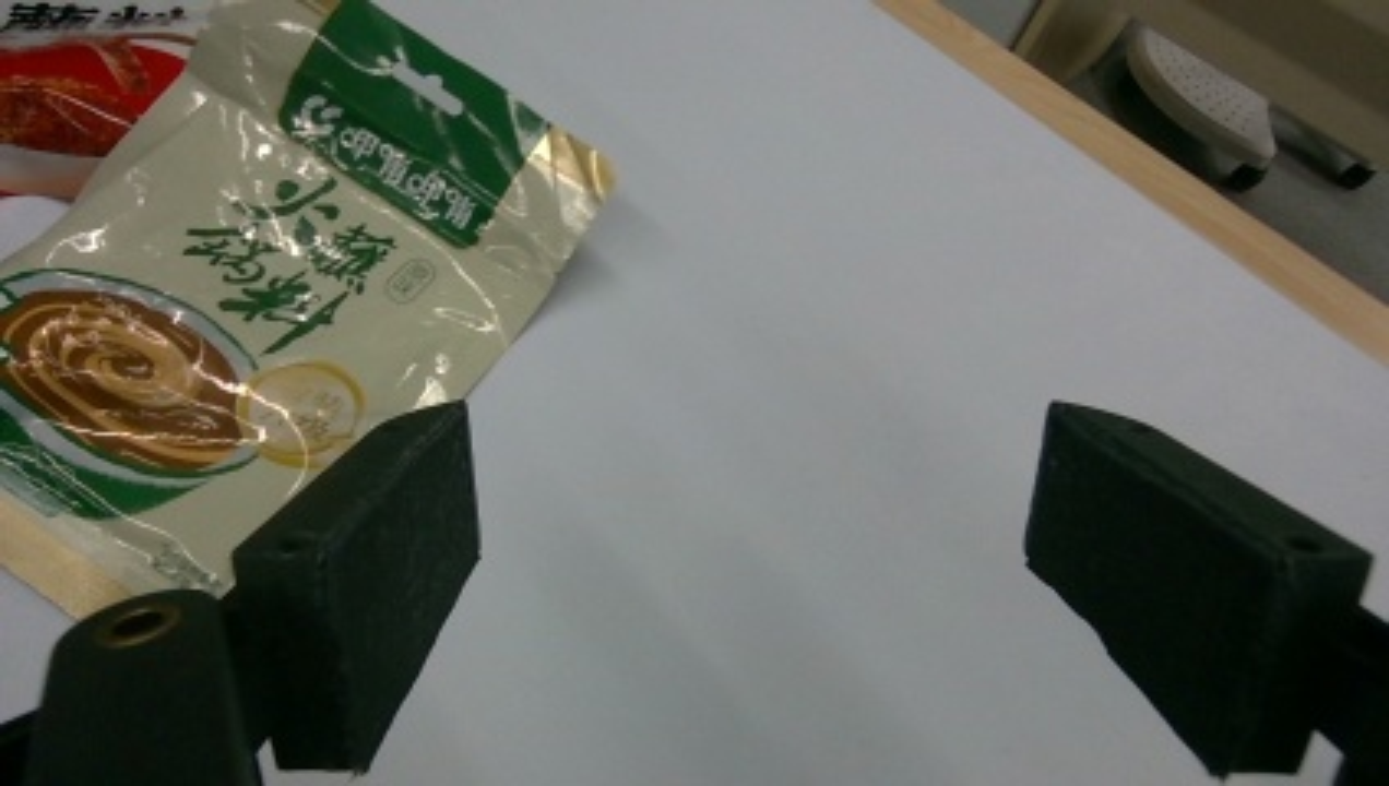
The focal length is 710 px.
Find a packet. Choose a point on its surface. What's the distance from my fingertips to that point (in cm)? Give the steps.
Where the fingertips would meet: pixel (749, 434), depth: about 11.2 cm
Packet: pixel (293, 270), depth: about 19.9 cm
Forward = object depth - fingertip depth = 19.9 - 11.2 = 8.7 cm
Right of the fingertips: about -12.1 cm
Down from the fingertips: about -4.1 cm
Distance = sqrt(forward^2 + right^2 + down^2) = sqrt(8.7^2 + (-12.1)^2 + (-4.1)^2) = 15.5 cm
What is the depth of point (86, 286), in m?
0.174
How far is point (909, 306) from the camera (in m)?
0.261
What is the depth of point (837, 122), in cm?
31.8
